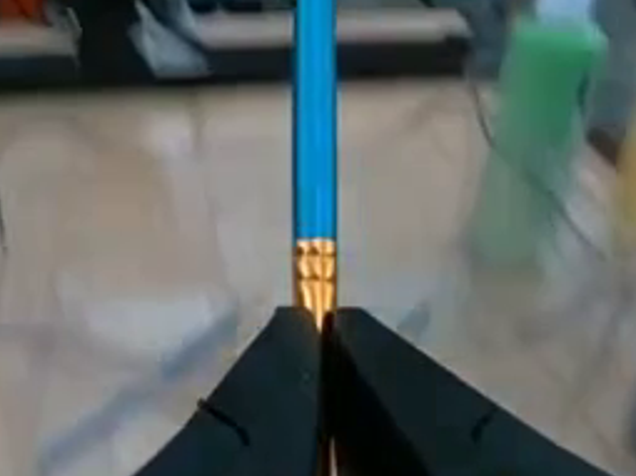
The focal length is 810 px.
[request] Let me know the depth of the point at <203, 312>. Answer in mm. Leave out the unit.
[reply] 438
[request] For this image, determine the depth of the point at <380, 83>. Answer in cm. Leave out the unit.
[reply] 72.9
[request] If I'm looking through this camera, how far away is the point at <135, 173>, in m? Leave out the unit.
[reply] 0.562
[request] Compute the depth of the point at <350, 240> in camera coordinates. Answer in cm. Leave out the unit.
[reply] 51.1
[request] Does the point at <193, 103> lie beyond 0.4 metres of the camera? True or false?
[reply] True
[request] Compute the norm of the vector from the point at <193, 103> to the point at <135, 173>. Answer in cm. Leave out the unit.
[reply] 13.2
